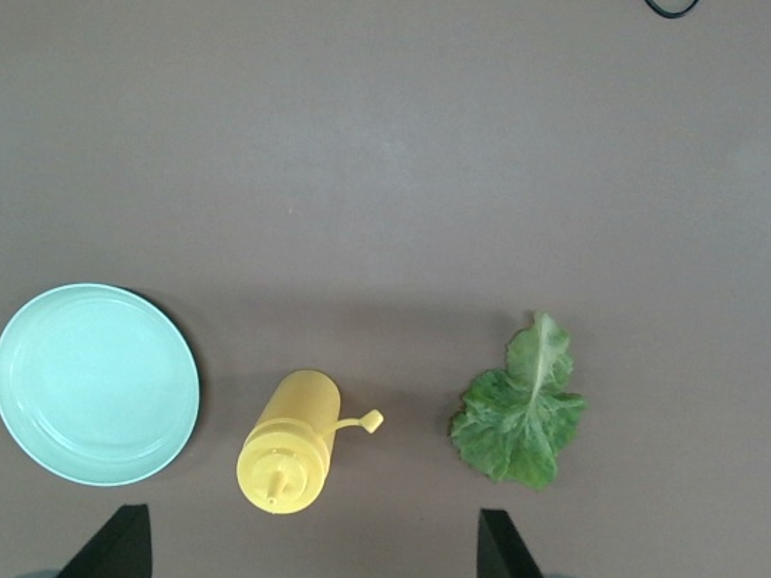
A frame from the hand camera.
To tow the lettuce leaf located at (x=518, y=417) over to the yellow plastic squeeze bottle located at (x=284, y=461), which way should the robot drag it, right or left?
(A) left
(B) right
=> A
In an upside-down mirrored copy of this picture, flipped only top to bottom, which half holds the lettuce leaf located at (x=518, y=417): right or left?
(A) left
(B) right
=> B
